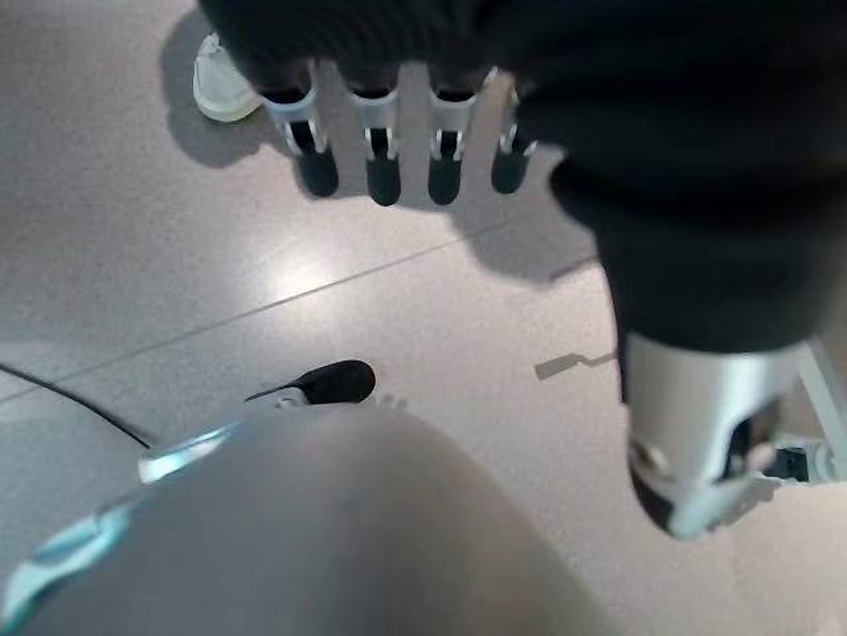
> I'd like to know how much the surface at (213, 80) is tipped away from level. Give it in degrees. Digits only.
23
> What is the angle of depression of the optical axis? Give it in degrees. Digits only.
73
